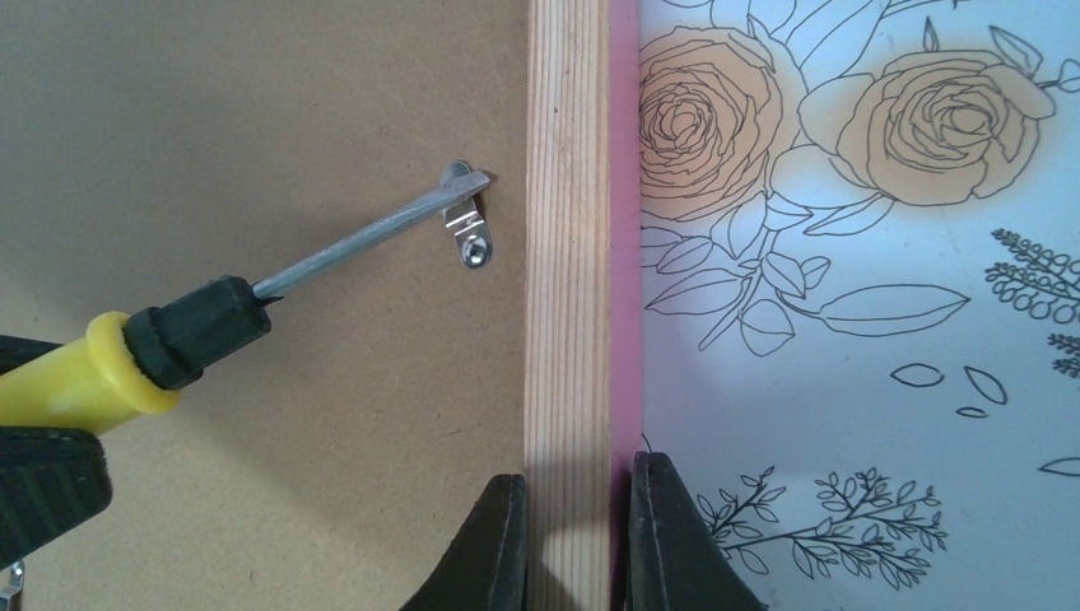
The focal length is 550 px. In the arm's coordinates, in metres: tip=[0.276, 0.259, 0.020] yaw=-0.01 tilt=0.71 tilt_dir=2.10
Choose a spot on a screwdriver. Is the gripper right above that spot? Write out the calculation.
Screwdriver: at (113, 376)
Where the gripper would land: (553, 504)
Gap right in the image ≈ -0.055 m
Gap up in the image ≈ 0.021 m
Image right, in the arm's axes = (cos(yaw), sin(yaw)) = (cos(-0.01), sin(-0.01)) = (1.000, -0.010)
Image up, in the arm's axes = (-sin(yaw), cos(yaw)) = (0.010, 1.000)
Move = gap right · image right + gap up · image up = -0.055 · (1.000, -0.010) + 0.021 · (0.010, 1.000) = (-0.055, 0.022) m
New position = tip + move = (0.276, 0.259) + (-0.055, 0.022) = (0.221, 0.281) m
Length of the move = √((-0.055)² + 0.022²) = 0.059 m
Lined up (within 0.02 m)? 0.059 ≥ 0.02, so no
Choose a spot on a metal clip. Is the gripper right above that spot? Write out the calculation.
Metal clip: at (462, 219)
Where the gripper would land: (553, 504)
Gap right in the image ≈ -0.019 m
Gap up in the image ≈ 0.054 m
Image right, in the arm's axes = (cos(yaw), sin(yaw)) = (cos(-0.01), sin(-0.01)) = (1.000, -0.010)
Image up, in the arm's axes = (-sin(yaw), cos(yaw)) = (0.010, 1.000)
Move = gap right · image right + gap up · image up = -0.019 · (1.000, -0.010) + 0.054 · (0.010, 1.000) = (-0.018, 0.054) m
New position = tip + move = (0.276, 0.259) + (-0.018, 0.054) = (0.258, 0.313) m
Length of the move = √((-0.018)² + 0.054²) = 0.057 m
Lined up (within 0.02 m)? 0.057 ≥ 0.02, so no
